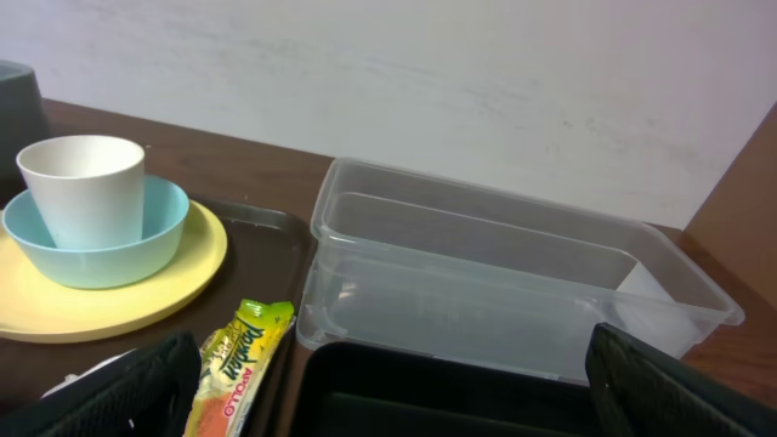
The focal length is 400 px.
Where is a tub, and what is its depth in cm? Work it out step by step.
Pixel: (486, 267)
Edges: (317, 252), (739, 310)
Size in the image = sqrt((739 - 317)^2 + (310 - 252)^2) = 426 px
Physical size: about 28.8 cm
Distance from the camera = focal length * physical size / size in the image = 400 * 28.8 / 426 = 27.0 cm
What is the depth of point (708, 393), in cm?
6.0
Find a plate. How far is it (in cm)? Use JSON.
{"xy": [183, 267], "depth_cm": 32.6}
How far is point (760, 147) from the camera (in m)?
0.565
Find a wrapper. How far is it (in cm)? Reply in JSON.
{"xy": [237, 365], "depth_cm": 24.2}
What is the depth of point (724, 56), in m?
0.528
